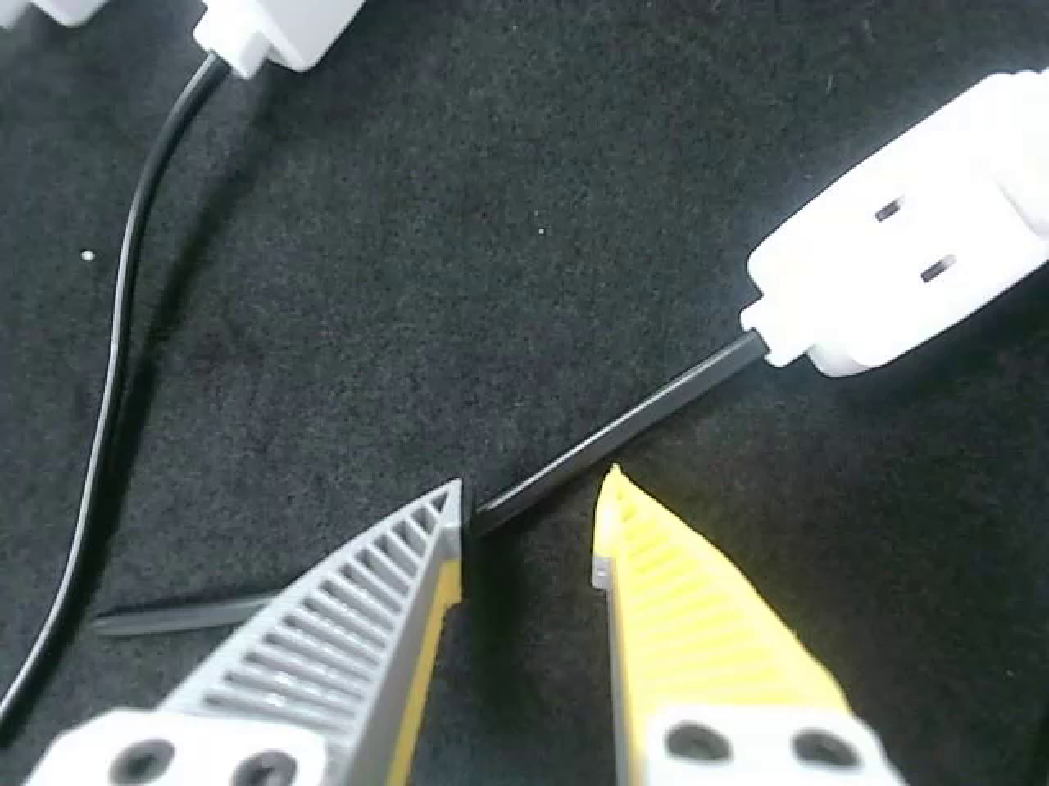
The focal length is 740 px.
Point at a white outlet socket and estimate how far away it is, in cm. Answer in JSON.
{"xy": [902, 272], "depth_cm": 12.0}
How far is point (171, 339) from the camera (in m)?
0.143
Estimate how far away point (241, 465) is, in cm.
14.0
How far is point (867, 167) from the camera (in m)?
0.122
